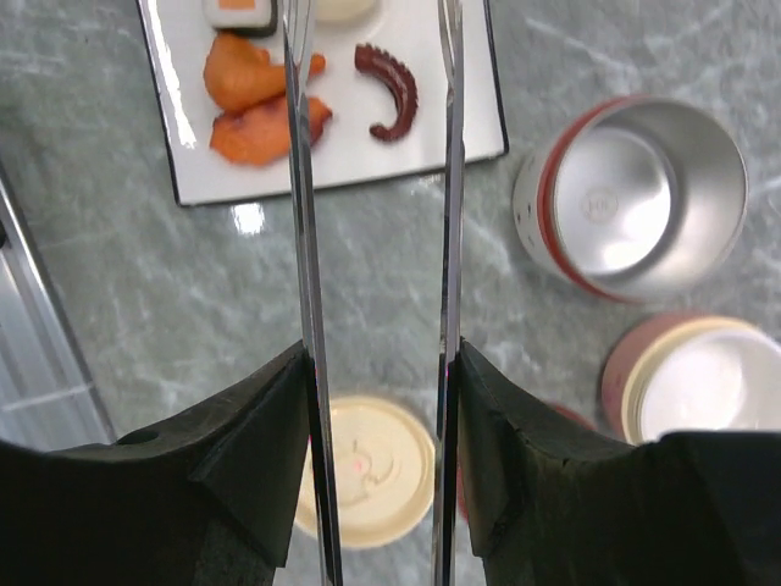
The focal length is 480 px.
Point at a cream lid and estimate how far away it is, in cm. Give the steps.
Location: (383, 448)
Endpoints: (380, 400), (390, 541)
Span in pixels = √((390 - 380)² + (541 - 400)²) = 141 px
Real span ≈ 10.7 cm
Depth = focal length × real span / span in pixels = 480 × 10.7 / 141 = 36.4 cm
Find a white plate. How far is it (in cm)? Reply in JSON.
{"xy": [403, 27], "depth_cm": 30.2}
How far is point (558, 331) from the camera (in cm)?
35.2
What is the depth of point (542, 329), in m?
0.35
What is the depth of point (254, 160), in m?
0.30
